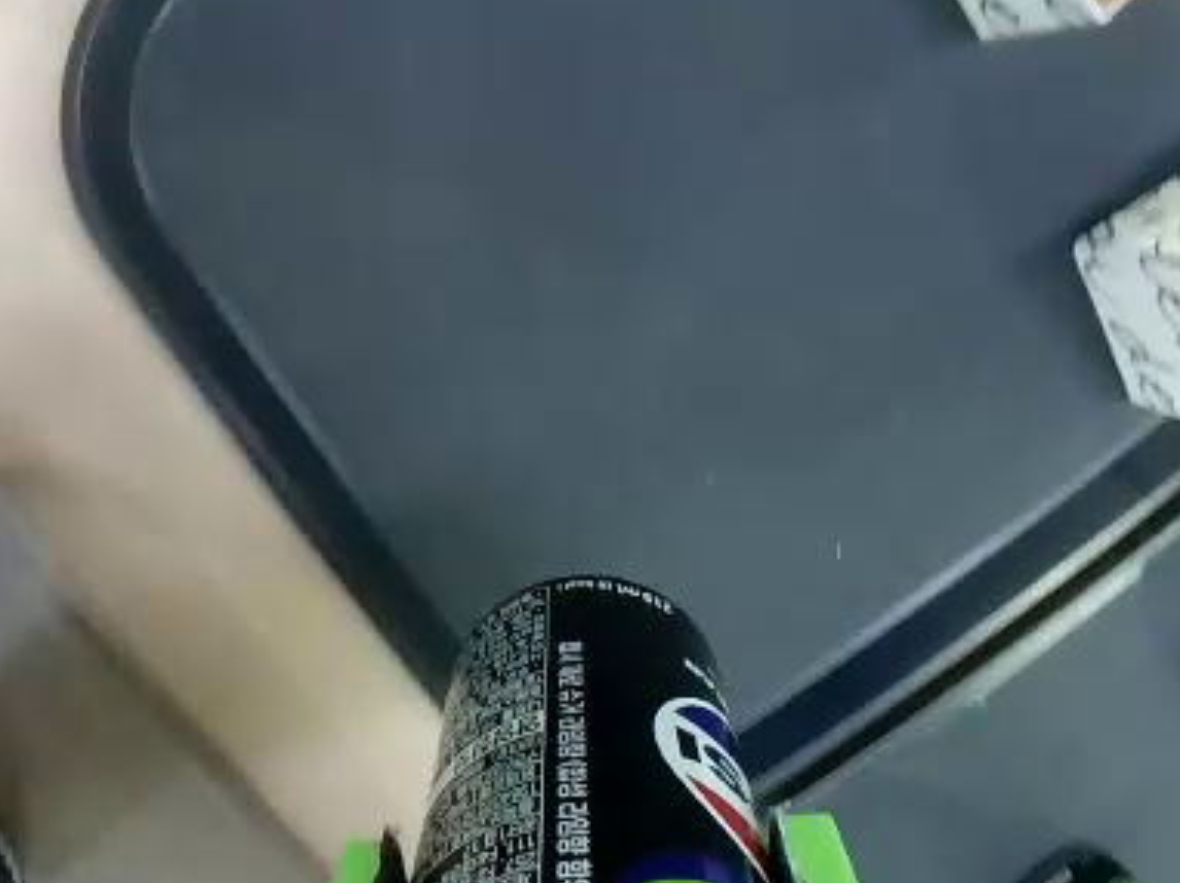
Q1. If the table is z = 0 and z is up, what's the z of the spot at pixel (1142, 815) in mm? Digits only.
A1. 0

